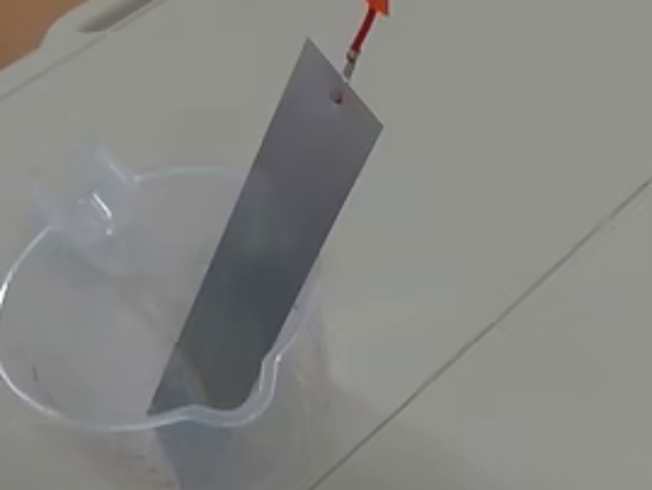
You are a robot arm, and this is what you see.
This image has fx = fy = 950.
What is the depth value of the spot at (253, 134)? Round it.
44 cm
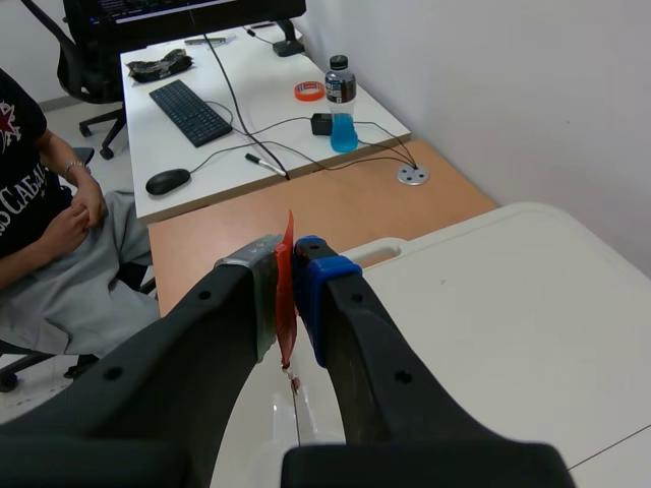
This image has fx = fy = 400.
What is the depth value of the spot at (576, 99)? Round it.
59 cm
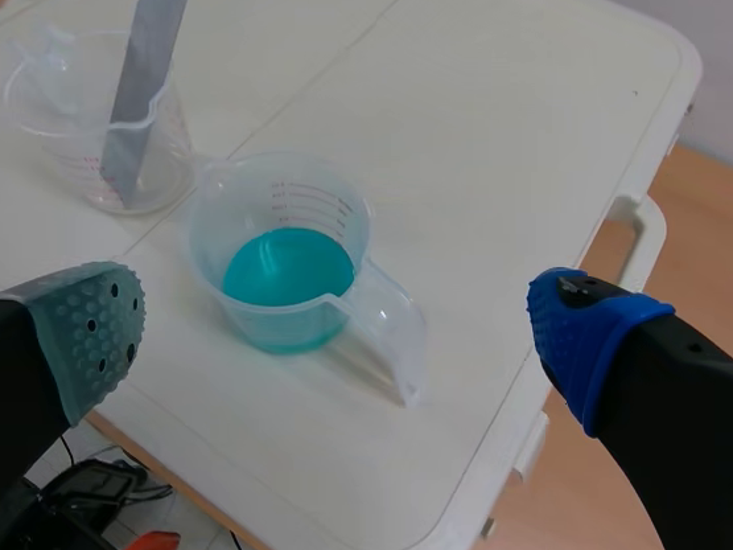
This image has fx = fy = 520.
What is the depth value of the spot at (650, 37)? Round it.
49 cm
